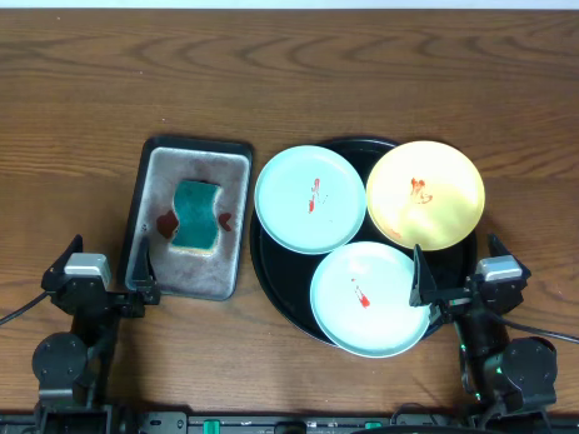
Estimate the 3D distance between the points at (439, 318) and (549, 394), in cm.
15.8
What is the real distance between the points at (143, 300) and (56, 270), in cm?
11.4
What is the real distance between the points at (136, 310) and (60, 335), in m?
0.120
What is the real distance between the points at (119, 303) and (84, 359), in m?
0.102
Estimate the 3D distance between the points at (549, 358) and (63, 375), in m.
0.503
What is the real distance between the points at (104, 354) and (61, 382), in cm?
9.3
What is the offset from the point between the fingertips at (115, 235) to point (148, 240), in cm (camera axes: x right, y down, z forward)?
4.6, 0.6, -1.5
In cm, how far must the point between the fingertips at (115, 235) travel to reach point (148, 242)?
4.9
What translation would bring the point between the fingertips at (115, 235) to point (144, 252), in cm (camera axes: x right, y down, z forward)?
4.3, 1.9, -2.9
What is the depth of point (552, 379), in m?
0.584
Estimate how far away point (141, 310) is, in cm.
72.1
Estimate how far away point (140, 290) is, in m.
0.709
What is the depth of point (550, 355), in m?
0.594
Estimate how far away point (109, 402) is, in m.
0.709
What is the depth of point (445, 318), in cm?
71.6
